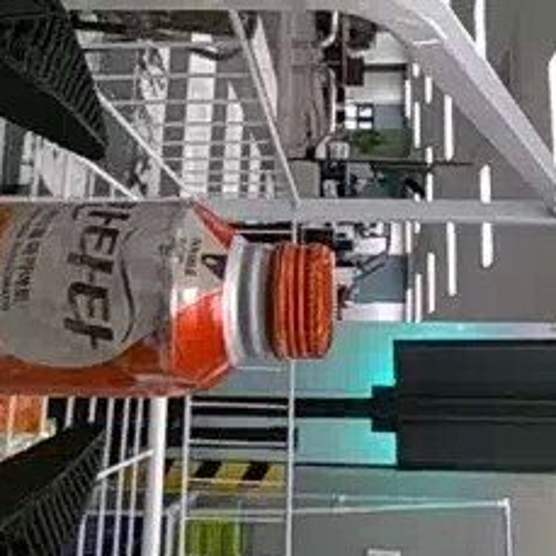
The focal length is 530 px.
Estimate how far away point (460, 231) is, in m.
7.821
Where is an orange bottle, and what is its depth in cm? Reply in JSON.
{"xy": [74, 299], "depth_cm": 14.4}
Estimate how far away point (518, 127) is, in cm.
24.4
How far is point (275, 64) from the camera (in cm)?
682.4
